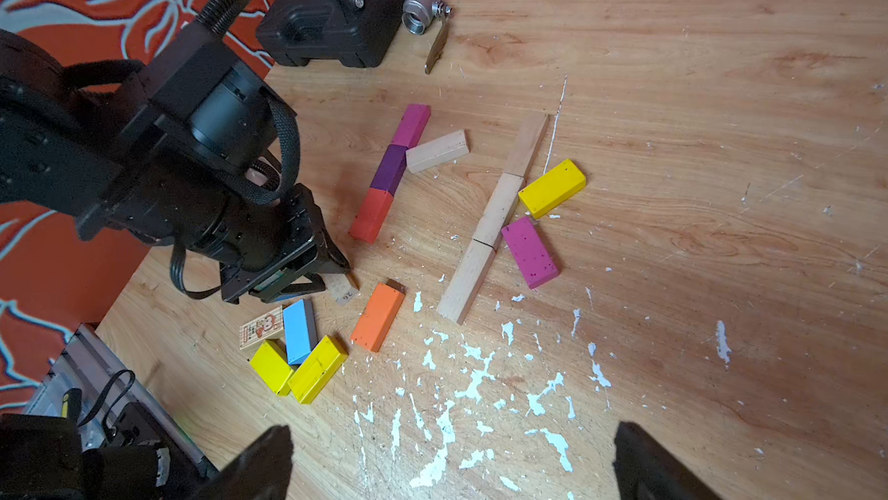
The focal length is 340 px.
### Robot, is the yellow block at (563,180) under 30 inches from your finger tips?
Yep

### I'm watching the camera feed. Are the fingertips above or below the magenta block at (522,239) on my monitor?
Below

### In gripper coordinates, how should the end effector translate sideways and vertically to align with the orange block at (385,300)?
Left 2.9 inches; down 4.3 inches

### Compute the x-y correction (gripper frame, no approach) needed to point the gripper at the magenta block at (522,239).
Right 2.5 inches; down 1.8 inches

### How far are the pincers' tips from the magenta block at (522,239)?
Approximately 9.5 inches

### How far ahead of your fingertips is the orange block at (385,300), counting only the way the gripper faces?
Approximately 8.9 inches

